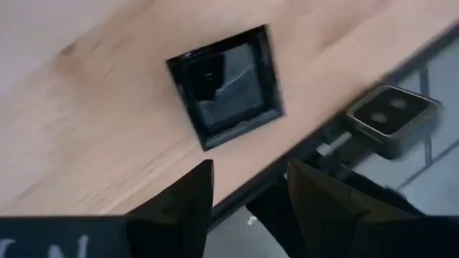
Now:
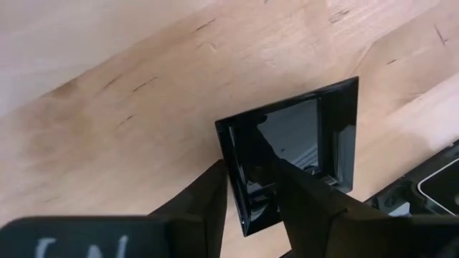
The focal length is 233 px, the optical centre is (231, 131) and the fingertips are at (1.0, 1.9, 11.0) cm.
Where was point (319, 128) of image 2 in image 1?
[255, 67]
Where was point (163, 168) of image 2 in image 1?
[141, 107]
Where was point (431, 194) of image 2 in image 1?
[360, 118]
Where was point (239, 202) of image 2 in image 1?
[198, 130]
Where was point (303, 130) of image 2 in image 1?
[242, 70]
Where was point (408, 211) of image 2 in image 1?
[350, 136]
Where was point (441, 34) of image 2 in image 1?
out of view
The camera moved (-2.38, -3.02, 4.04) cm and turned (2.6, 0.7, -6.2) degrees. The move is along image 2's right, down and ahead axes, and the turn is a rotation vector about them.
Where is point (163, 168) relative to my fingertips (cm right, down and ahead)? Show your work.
Match in image 1: (141, 107)
Lens distortion: small
Corrected for the turn = (141, 107) rotated by (-2.6, -0.7, 6.2) degrees = (141, 108)
Shift in y = 108 - 168 = -60 px
Pixels from centre = 108 - 131 = -23 px
Depth = (focal length * move down - pixels from centre * move ahead) / shift = (233 * (-3.02) - (-23) * 4.04) / (-60) = (-703.66 - (-92.92)) / (-60) = -610.74 / (-60) = 10.2 cm
Right of the camera = (x - centre x) * depth / focal length = (163 - 231) * 10.2 / 233 = -3.0 cm
Down from the camera = (y - centre y) * depth / focal length = (168 - 131) * 10.2 / 233 = 1.6 cm
From the fingertips = (right, down, depth) - fingertips = (-3.0, 1.6, 10.2) - (1.0, 1.9, 11.0) = (-4.0, -0.3, -0.8) cm
Between the fingers? maybe
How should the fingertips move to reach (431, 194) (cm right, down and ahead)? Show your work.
Match in image 1: (360, 118)
Lens distortion: small
Corrected for the turn = (360, 118) rotated by (-2.6, -0.7, 6.2) degrees = (356, 142)
Shift in x = 356 - 431 = -75 px
Pixels from centre = 356 - 231 = 125 px
Depth = (focal length * move right - pixels from centre * move ahead) / shift = (233 * (-2.38) - 125 * 4.04) / (-75) = (-554.54 - 505) / (-75) = -1059.54 / (-75) = 14.1 cm
Right of the camera ~ 12.3 cm
Down from the camera ~ 3.9 cm
From the fingertips = (right, down, depth) - fingertips = (12.3, 3.9, 14.1) - (1.0, 1.9, 11.0) = (11.3, 2.0, 3.1) cm
Between the fingers? no
